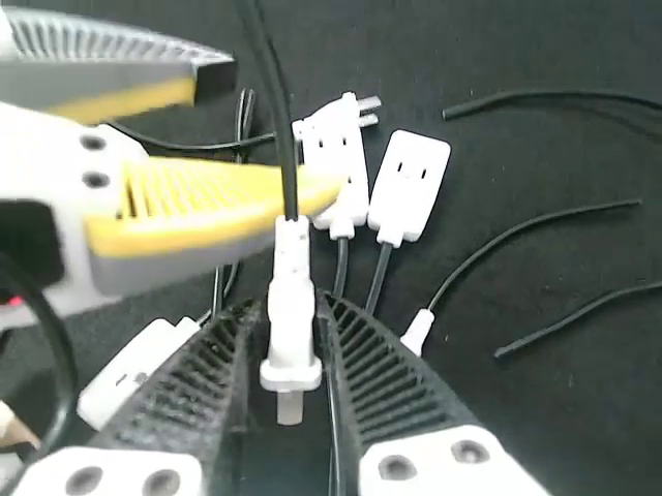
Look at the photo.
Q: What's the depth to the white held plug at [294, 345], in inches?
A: 4.7 inches
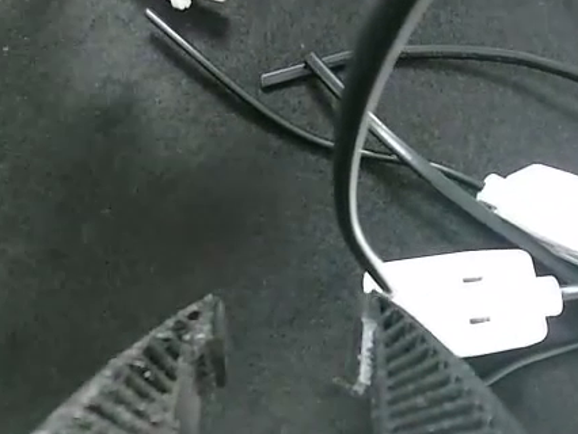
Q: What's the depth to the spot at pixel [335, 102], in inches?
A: 8.6 inches
